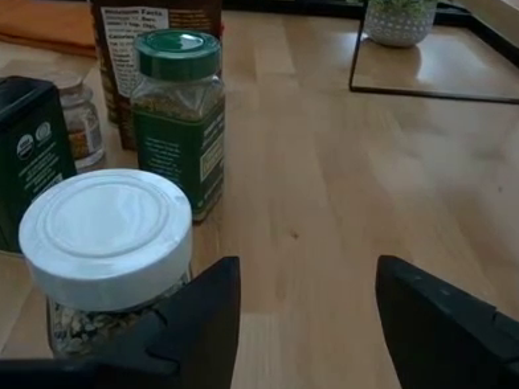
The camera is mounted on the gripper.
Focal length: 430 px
### If the two objects were actually the same size, which would look bigger in the image, the green screw cap near x=178, y=52 or the white-lidded jar near x=103, y=237? Format: JSON
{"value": "the white-lidded jar"}

### To crop the green-lidded jar near x=178, y=93 out of the photo while keeping the white-lidded jar near x=103, y=237, which edge should you trim from: top or bottom? Format: JSON
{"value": "top"}

### If the gripper traveled in a straight line from the camera to each object, which trip would be longer, the green-lidded jar near x=178, y=93 or the white-lidded jar near x=103, y=237? Format: JSON
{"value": "the green-lidded jar"}

